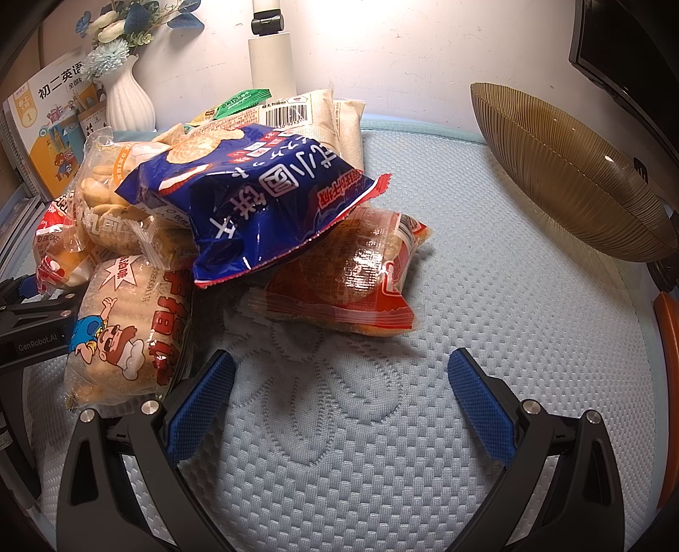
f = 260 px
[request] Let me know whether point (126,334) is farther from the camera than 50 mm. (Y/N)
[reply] Y
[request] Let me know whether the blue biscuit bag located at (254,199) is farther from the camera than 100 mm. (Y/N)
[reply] N
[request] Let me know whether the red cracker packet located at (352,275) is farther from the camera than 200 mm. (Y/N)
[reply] N
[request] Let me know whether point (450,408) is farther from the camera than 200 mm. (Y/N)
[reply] N
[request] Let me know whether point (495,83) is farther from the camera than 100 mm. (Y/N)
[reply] Y
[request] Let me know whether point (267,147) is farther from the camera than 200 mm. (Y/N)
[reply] N
